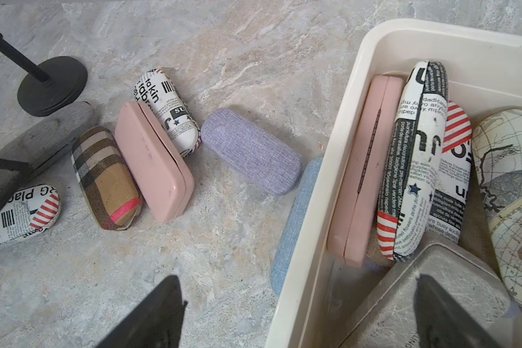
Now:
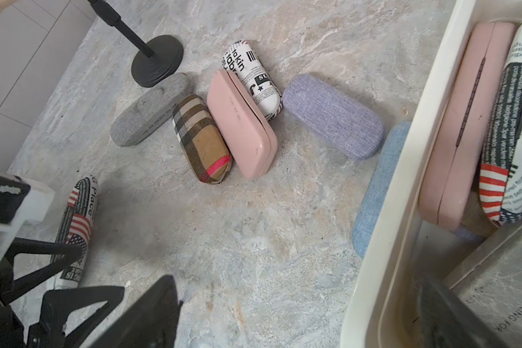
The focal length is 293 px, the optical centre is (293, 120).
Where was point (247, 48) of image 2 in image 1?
[162, 78]
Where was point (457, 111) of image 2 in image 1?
[359, 159]
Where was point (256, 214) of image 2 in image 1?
[170, 260]
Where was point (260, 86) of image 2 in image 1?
[176, 120]
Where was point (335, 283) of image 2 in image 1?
[255, 327]
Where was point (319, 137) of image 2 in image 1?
[239, 172]
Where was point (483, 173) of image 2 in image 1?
[379, 220]
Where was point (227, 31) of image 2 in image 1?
[141, 57]
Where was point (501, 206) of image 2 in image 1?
[393, 250]
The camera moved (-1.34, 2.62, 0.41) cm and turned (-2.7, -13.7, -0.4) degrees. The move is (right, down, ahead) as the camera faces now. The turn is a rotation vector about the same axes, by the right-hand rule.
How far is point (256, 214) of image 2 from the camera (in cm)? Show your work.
Same point in image 1: (170, 260)
Lens distortion: small, but non-square pixels can throw off triangulation
Depth ~ 40.1 cm
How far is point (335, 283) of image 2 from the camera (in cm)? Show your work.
Same point in image 1: (255, 327)
Lens distortion: small, but non-square pixels can throw off triangulation
Depth ~ 33.4 cm
